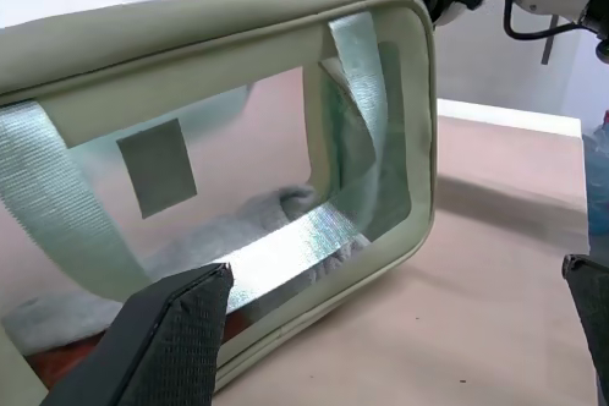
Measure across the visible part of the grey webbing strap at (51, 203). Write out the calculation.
Physical span ≈ 2.2 cm
Edges: (21, 224), (85, 181)
Apparent span = √((85 - 21)² + (224 - 181)²) = 77 px
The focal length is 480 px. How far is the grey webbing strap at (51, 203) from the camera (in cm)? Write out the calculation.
Distance = focal length · physical span / apparent span = 480 · 2.2 / 77 = 13.7 cm
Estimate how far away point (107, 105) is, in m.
0.15
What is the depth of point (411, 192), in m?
0.29
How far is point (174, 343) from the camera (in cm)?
7.3
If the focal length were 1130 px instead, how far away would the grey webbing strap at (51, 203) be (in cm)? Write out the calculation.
Distance = focal length · physical span / apparent span = 1130 · 2.2 / 77 = 32.3 cm
